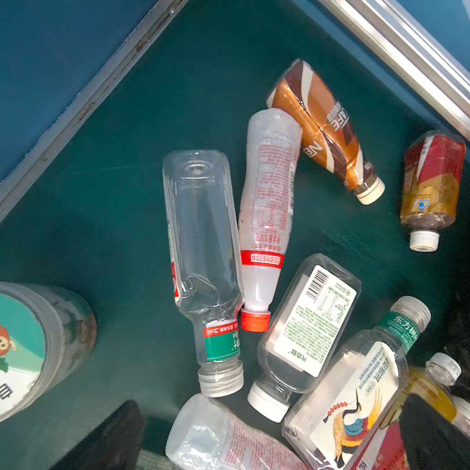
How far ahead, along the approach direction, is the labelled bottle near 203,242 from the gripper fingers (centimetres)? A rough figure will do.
14 centimeters
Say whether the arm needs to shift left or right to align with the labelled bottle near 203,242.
Left
